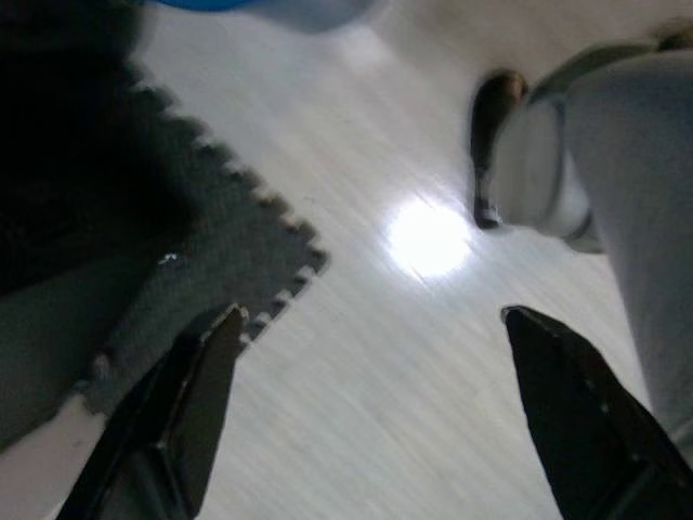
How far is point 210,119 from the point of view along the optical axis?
601 millimetres

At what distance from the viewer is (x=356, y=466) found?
29.19 inches

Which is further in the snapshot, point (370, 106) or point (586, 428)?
point (370, 106)

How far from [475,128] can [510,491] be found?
1.856 ft

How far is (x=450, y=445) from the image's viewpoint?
698 mm

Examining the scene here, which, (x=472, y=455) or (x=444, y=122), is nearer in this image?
(x=444, y=122)

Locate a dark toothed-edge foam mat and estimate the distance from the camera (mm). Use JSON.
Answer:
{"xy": [206, 249], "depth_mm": 650}

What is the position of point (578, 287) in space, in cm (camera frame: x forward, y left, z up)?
(59.0, -30.6, -3.8)

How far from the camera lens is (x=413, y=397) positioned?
2.266 ft

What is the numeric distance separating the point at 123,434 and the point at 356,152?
549 mm

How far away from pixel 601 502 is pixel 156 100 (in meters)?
0.657

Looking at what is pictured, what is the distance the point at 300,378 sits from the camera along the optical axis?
2.310ft

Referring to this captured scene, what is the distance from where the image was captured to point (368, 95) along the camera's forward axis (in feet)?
1.846

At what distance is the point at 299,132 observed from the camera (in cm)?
58.9

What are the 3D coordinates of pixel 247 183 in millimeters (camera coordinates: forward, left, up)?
(613, 143, 105)

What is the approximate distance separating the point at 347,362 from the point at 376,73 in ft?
1.372

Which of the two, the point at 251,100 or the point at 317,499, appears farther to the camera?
the point at 317,499

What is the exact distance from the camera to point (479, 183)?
0.578 metres
